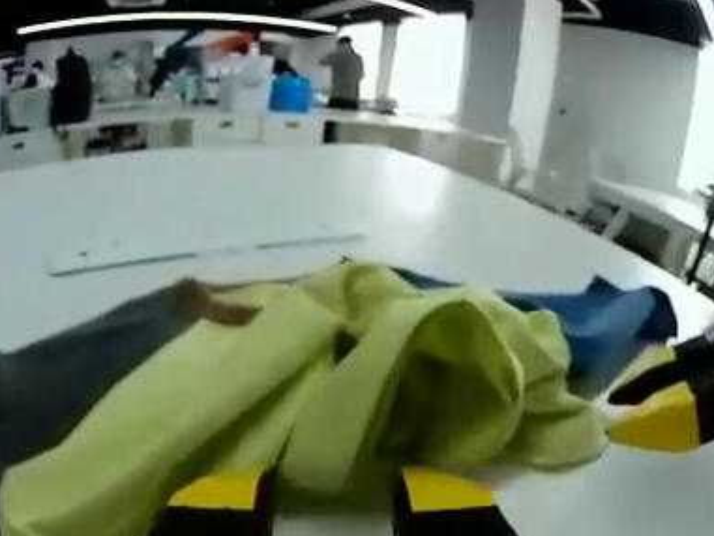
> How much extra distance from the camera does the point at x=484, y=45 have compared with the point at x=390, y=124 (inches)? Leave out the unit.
43.7
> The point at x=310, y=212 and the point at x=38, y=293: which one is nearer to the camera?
point at x=38, y=293
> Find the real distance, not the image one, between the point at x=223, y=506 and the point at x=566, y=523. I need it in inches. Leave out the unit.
5.4
